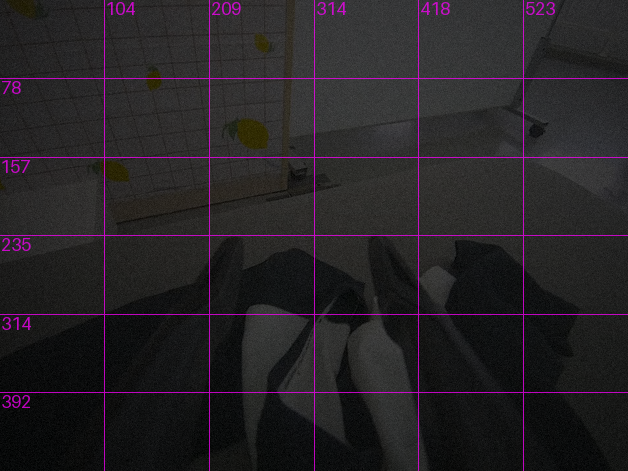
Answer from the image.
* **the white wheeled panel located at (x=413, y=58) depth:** 1088 millimeters.
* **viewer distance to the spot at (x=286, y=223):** 352 millimeters.
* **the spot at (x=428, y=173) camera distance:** 475 millimeters.
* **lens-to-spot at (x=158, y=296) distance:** 260 millimeters.
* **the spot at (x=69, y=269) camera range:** 276 millimeters.
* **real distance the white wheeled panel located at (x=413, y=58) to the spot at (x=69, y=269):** 1172 millimeters.
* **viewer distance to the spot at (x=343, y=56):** 968 millimeters.
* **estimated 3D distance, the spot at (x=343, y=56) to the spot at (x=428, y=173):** 677 millimeters.
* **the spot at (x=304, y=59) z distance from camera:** 918 millimeters.
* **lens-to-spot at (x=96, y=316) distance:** 240 millimeters.
